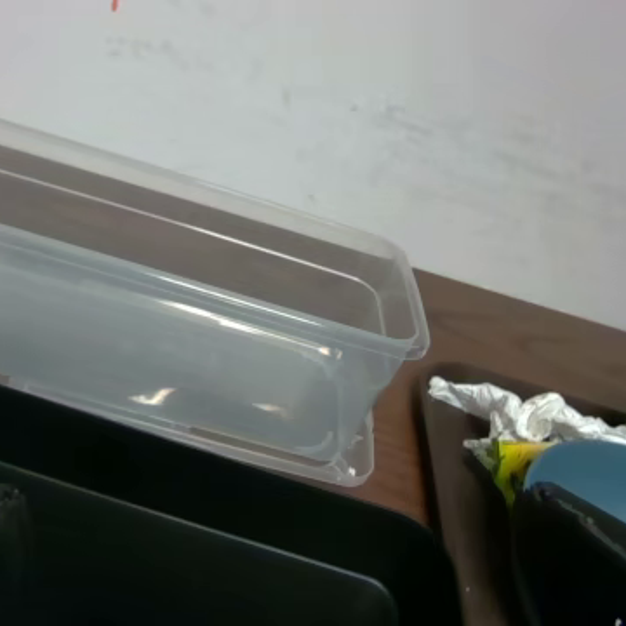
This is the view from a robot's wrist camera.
Right now, the brown serving tray located at (468, 513) is 28.0 cm from the gripper tips.
Centering the tool tip on the black tray located at (183, 538) calls for a sideways translation of 4.1 cm to the left.
Looking down the gripper's axis, the fingertips are behind the black tray located at (183, 538) by 12.3 cm.
In the gripper frame, the vertical correction needed to align with the black tray located at (183, 538) is 14.2 cm down.
